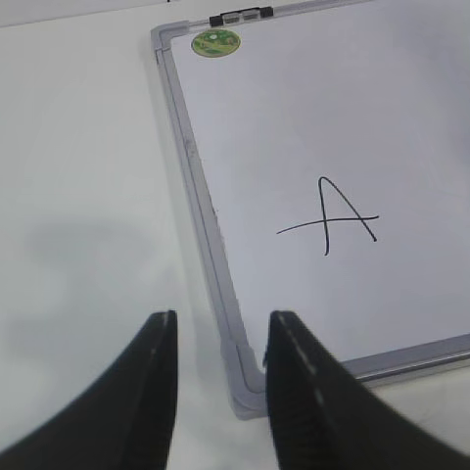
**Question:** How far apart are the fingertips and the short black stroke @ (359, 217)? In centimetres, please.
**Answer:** Around 29.1 centimetres, I'd say.

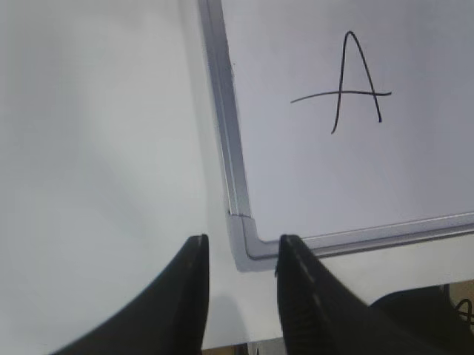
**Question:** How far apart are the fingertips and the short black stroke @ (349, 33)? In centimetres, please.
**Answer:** Around 23.8 centimetres, I'd say.

